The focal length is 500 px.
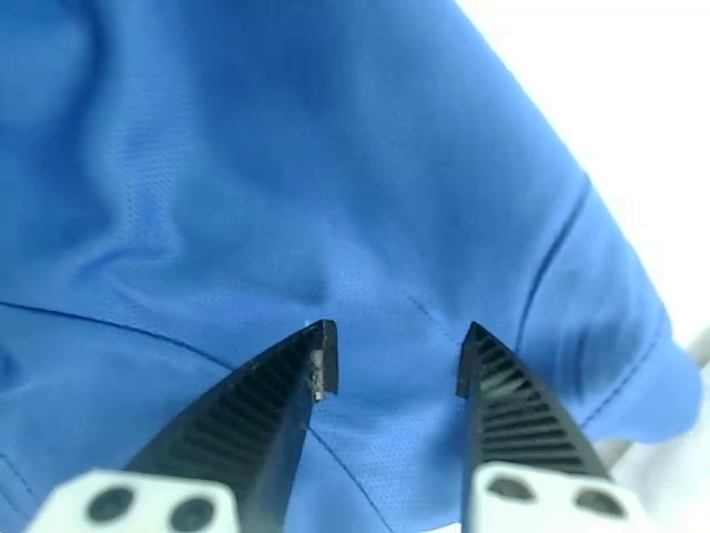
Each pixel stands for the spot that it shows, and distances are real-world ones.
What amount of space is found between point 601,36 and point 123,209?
12.4 cm

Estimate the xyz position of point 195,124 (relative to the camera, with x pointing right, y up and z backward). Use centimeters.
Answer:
(-4.0, 3.4, -11.9)

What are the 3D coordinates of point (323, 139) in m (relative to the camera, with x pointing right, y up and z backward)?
(-0.010, 0.031, -0.121)

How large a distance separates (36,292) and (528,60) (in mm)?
136

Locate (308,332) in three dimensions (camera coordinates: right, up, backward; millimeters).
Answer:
(-14, -16, -125)

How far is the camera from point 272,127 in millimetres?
120

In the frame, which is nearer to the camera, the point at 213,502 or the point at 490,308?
the point at 213,502

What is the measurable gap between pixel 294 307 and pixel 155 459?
5.7 centimetres

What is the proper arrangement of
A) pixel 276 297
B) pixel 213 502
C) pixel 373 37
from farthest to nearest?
1. pixel 276 297
2. pixel 373 37
3. pixel 213 502

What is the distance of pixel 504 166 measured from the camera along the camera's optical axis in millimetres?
122

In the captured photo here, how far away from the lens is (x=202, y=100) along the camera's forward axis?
117 mm

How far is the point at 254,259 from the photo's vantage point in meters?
0.13

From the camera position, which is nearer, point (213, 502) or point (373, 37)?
point (213, 502)

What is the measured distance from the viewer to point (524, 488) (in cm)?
7.6

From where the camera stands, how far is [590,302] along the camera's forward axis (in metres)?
0.13

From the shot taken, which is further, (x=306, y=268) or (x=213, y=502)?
(x=306, y=268)

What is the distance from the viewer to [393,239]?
0.13 metres

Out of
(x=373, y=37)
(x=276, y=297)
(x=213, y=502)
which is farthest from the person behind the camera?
(x=276, y=297)

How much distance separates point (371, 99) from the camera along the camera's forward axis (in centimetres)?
11.7

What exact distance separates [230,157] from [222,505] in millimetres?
80

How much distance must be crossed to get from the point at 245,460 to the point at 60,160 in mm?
84

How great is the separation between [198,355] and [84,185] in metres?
0.05

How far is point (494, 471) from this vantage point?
0.08m
